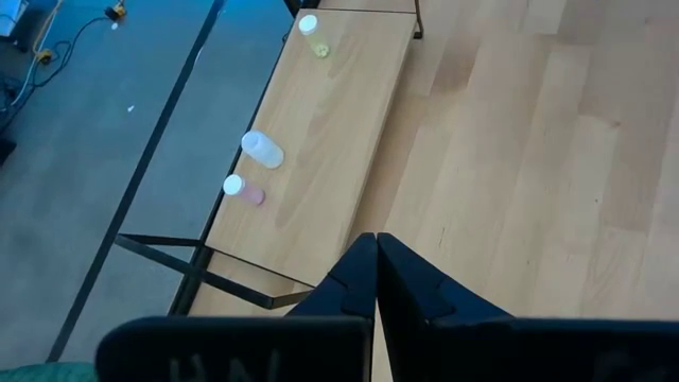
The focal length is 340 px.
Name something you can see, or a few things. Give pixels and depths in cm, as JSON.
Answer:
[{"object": "shelf board", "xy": [318, 138], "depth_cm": 48.4}, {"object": "pink bottle", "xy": [240, 189], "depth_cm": 42.8}]

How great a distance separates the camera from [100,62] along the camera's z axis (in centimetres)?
223.3

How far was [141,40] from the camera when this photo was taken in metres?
2.156

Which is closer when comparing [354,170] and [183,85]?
[354,170]

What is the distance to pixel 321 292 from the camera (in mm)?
68

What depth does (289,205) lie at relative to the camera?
18.48 inches

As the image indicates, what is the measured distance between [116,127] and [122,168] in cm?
29.2

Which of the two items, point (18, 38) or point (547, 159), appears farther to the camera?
point (18, 38)

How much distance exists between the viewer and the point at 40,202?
79.92 inches

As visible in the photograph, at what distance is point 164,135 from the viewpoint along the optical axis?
1867mm

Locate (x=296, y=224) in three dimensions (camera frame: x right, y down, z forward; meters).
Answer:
(-0.061, 0.040, 0.458)

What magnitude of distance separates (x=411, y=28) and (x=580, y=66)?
0.231m

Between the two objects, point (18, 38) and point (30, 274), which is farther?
point (18, 38)

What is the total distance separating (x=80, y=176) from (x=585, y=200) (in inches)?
95.27

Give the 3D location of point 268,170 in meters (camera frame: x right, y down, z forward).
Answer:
(-0.106, -0.035, 0.494)

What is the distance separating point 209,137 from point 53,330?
125.0cm

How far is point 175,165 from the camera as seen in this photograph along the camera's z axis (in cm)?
178.0

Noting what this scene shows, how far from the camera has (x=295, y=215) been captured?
0.462 metres
